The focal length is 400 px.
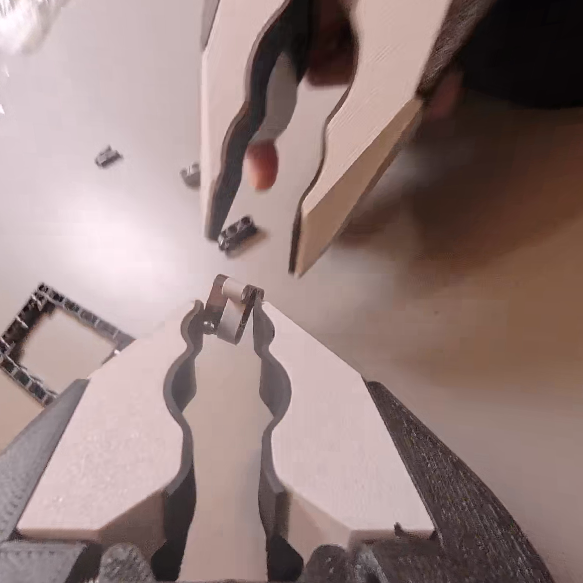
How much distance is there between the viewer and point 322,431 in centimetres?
8.0

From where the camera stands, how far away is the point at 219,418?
0.568ft

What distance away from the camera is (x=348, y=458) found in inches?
2.95

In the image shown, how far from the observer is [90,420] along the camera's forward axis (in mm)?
75

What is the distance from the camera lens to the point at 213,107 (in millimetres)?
151

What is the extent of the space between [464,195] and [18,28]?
0.453m

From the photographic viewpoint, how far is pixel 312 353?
0.346 feet

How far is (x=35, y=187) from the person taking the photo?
0.290 metres

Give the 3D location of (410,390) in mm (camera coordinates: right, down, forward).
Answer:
(45, 41, 164)

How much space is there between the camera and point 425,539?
0.206 feet

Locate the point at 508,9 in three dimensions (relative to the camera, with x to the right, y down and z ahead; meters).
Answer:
(0.097, -0.128, 0.226)

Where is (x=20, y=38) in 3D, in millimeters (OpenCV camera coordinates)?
(-268, -244, 390)

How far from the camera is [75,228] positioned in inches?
10.15
